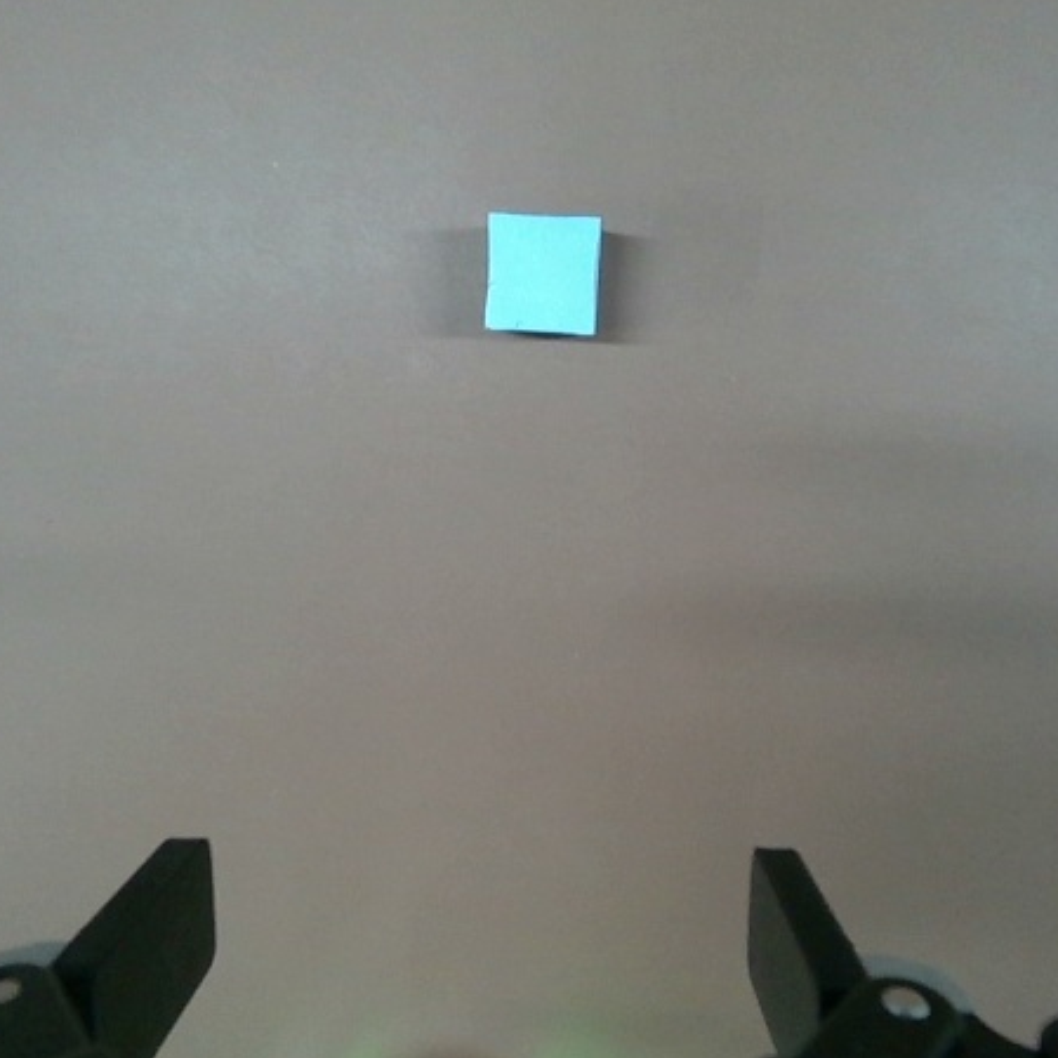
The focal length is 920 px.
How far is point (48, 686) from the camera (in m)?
0.612
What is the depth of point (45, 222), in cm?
54.3
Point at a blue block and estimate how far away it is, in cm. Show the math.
Position in the image: (545, 255)
Edges: (539, 331), (545, 216)
Apparent size = √((545 − 539)² + (331 − 216)²) = 115 px
Physical size ≈ 5.8 cm
Depth = focal length × physical size / apparent size = 920 × 5.8 / 115 = 46.4 cm
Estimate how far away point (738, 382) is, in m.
0.538
